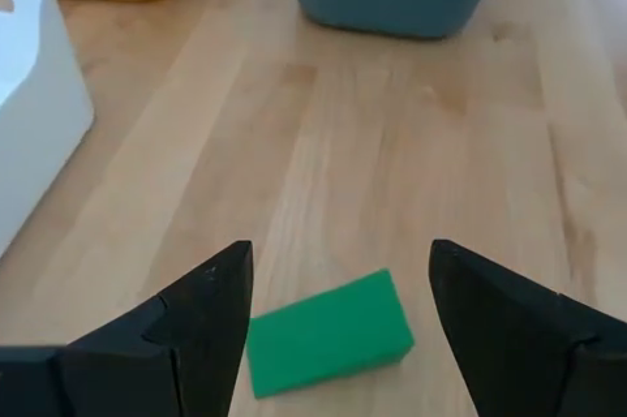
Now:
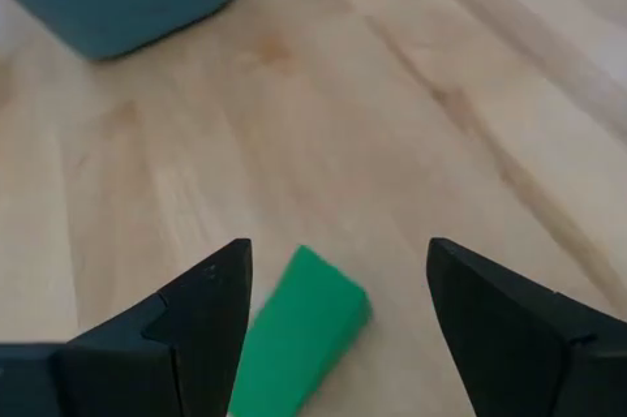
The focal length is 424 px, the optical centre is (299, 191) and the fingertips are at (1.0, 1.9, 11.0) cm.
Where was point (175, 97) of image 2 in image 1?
[351, 86]
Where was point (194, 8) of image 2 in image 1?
[412, 27]
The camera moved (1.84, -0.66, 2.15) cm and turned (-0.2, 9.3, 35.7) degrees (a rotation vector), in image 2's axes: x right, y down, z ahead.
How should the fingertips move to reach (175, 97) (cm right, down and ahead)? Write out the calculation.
In image 1: (351, 86)
Lens distortion: small
With the camera's turn undone = (351, 86) rotated by (0.2, -9.3, -35.7) degrees = (214, 94)
Shift in x = 214 - 175 = 39 px
Pixels from centre = 214 - 299 = -85 px
Depth = (focal length * move right - pixels from centre * move ahead) / shift = (424 * 1.84 - (-85) * 2.15) / 39 = (780.16 - (-182.75)) / 39 = 962.91 / 39 = 24.7 cm
Right of the camera = (x - centre x) * depth / focal length = (175 - 299) * 24.7 / 424 = -7.2 cm
Down from the camera = (y - centre y) * depth / focal length = (97 - 191) * 24.7 / 424 = -5.5 cm
From the fingertips = (right, down, depth) - fingertips = (-7.2, -5.5, 24.7) - (1.0, 1.9, 11.0) = (-8.2, -7.4, 13.7) cm
Between the fingers? no
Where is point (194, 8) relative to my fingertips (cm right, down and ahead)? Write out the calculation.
In image 1: (412, 27)
Lens distortion: small
With the camera's turn undone = (412, 27) rotated by (0.2, -9.3, -35.7) degrees = (230, 13)
Shift in x = 230 - 194 = 36 px
Pixels from centre = 230 - 299 = -69 px
Depth = (focal length * move right - pixels from centre * move ahead) / shift = (424 * 1.84 - (-69) * 2.15) / 36 = (780.16 - (-148.35)) / 36 = 928.51 / 36 = 25.8 cm
Right of the camera ~ -6.4 cm
Down from the camera ~ -11.3 cm
From the fingertips = (right, down, depth) - fingertips = (-6.4, -11.3, 25.8) - (1.0, 1.9, 11.0) = (-7.4, -13.2, 14.8) cm
Between the fingers? no
